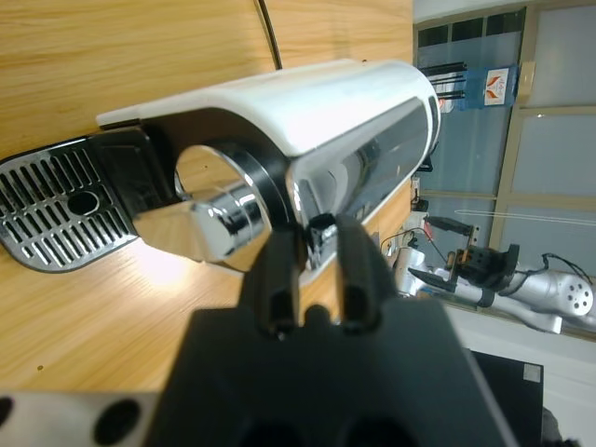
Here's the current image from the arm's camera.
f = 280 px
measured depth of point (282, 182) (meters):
0.112
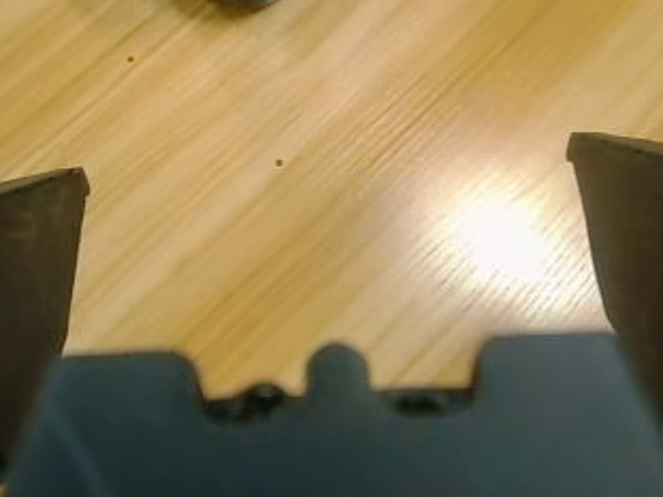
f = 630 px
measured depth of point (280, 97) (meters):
0.335
